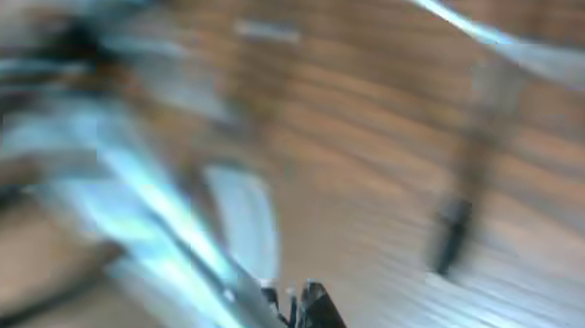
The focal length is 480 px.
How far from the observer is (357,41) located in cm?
22.5

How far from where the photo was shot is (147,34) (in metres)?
0.342

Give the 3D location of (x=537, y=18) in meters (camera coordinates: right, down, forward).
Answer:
(0.089, -0.053, 0.174)

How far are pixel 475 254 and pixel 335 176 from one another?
0.073m

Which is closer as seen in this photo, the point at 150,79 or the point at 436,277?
the point at 436,277

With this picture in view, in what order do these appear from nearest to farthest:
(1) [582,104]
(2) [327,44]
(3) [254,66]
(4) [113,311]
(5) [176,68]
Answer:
(1) [582,104] < (2) [327,44] < (3) [254,66] < (5) [176,68] < (4) [113,311]

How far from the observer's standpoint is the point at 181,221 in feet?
0.985

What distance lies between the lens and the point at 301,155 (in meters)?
0.242

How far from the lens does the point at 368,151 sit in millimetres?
216

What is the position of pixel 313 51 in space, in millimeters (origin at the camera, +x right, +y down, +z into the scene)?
(10, -57, 242)

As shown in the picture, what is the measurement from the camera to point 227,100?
28.1 cm

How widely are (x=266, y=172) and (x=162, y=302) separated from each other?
12.3 centimetres

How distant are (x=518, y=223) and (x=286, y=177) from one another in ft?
0.371

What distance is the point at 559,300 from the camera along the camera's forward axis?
0.163 m

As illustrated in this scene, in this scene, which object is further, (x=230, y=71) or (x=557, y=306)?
(x=230, y=71)

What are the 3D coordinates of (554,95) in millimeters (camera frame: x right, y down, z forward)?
(92, -24, 169)

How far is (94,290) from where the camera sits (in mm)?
368

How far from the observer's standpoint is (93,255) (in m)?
0.372

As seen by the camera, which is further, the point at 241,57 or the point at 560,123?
the point at 241,57

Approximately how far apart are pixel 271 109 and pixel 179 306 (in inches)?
5.46

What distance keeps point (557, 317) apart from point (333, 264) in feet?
0.307

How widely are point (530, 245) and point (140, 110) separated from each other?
269mm

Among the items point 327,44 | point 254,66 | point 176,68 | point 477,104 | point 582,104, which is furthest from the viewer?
point 176,68
